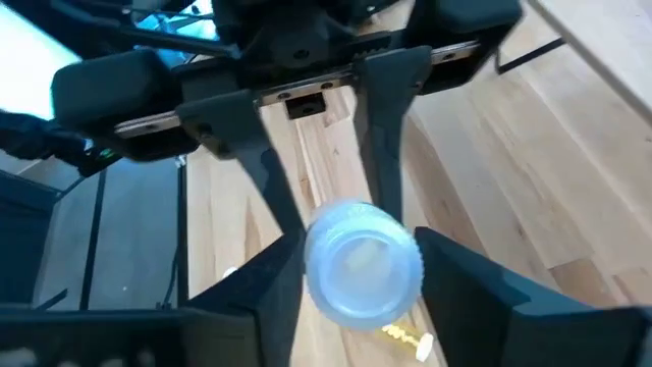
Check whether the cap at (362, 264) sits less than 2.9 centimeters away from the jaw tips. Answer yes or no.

Yes.

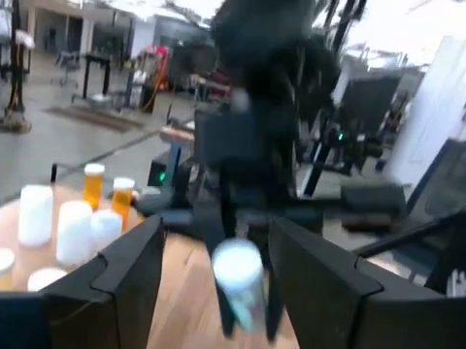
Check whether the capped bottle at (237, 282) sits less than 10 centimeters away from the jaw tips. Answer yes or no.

Yes.

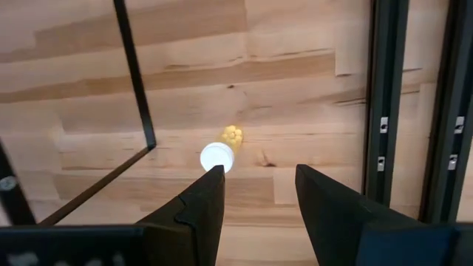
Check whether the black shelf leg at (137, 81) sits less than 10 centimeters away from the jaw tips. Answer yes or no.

No.

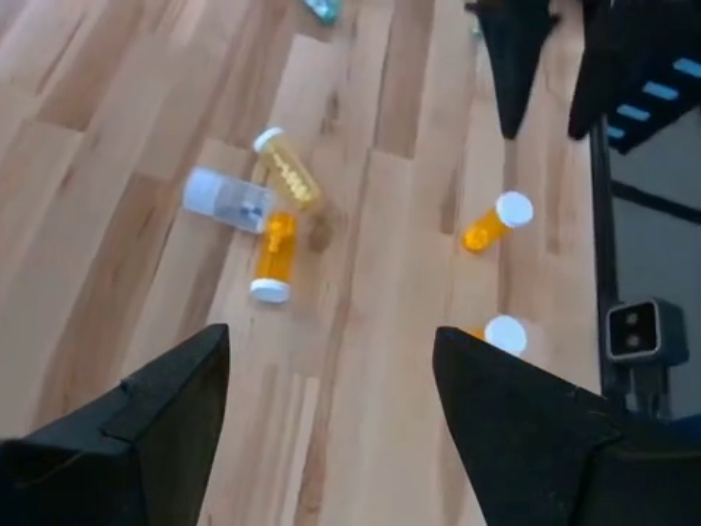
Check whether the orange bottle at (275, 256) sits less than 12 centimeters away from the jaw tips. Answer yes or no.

No.

